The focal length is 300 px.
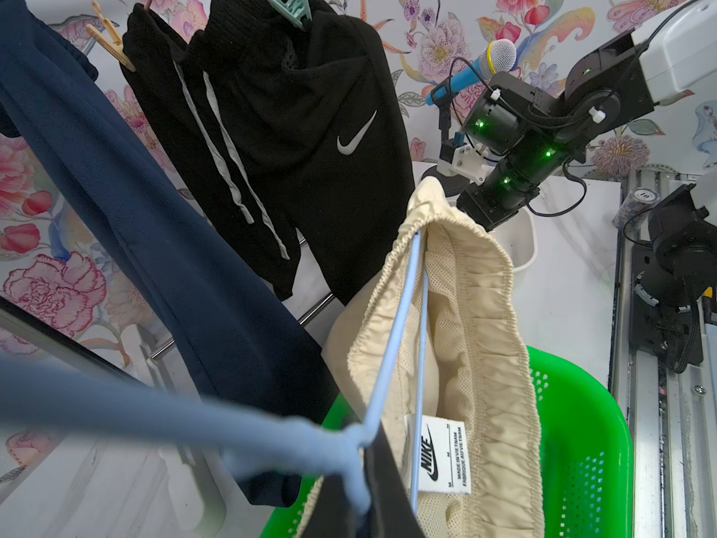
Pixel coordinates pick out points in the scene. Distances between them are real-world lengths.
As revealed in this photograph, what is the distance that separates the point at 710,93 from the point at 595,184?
194 millimetres

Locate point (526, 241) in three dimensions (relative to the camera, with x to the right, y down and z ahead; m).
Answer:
(0.282, -0.044, 0.502)

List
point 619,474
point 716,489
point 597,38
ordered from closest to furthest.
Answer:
point 619,474, point 716,489, point 597,38

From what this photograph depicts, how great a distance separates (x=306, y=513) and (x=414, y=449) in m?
0.062

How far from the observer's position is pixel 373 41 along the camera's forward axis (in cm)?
25.2

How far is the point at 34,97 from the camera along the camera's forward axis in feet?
0.504

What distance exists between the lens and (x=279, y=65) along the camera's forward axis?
0.290m

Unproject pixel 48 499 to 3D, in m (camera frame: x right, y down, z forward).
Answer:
(-0.439, 0.306, 0.440)

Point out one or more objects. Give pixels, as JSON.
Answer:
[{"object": "pale blue hanger", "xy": [398, 336]}]

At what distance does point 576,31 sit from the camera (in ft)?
1.726

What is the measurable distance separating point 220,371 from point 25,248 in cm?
42.7

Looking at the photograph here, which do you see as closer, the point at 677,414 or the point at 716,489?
the point at 716,489

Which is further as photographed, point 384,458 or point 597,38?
point 597,38

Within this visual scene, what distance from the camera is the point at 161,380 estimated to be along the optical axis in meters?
0.496

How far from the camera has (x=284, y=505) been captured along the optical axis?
0.274 metres

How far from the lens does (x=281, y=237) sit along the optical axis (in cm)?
48.4

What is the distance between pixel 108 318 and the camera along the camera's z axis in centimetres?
55.7

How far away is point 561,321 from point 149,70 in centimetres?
62.5
